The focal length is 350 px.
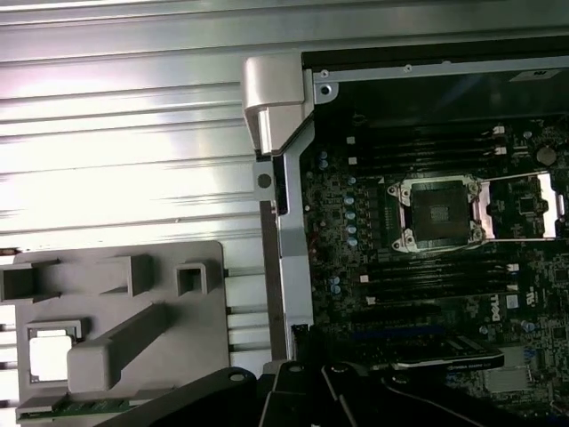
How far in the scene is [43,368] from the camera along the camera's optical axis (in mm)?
348

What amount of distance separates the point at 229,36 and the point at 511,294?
39.7 cm

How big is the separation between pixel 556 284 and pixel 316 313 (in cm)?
24.7

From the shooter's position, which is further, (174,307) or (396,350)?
(174,307)

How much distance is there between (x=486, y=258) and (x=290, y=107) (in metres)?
0.270

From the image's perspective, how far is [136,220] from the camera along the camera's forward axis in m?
0.371

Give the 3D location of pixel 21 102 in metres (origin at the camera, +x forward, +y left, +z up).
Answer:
(0.373, 0.280, 0.126)

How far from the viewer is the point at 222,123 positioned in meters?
0.372

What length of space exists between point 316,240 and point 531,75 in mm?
215

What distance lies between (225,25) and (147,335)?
1.059 ft

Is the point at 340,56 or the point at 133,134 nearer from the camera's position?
the point at 340,56

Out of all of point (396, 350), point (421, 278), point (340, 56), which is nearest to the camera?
point (340, 56)

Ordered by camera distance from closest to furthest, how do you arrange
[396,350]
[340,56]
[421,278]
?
[340,56], [396,350], [421,278]

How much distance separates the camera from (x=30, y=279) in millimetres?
359

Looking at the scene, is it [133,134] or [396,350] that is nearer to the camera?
[396,350]

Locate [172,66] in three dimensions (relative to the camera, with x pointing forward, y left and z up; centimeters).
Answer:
(37.4, 11.8, 16.4)

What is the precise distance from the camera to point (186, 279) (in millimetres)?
341

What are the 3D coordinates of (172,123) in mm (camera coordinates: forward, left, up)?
(373, 117, 103)

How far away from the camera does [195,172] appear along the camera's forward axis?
372 mm

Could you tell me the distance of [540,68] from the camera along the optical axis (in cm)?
21.0

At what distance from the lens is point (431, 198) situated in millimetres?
353

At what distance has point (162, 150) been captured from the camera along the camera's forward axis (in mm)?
372

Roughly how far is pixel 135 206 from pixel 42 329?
0.503 feet
